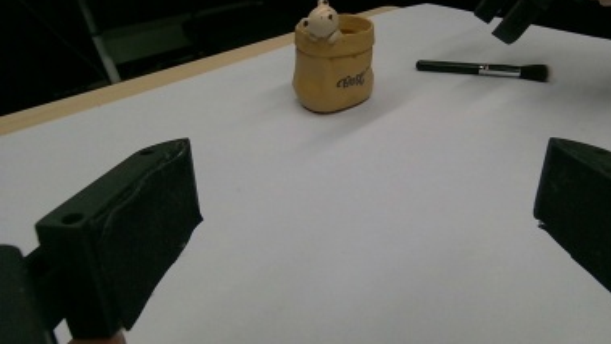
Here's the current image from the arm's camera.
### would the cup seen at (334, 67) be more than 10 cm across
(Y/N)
N

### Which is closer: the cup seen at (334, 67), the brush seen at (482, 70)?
It's the cup.

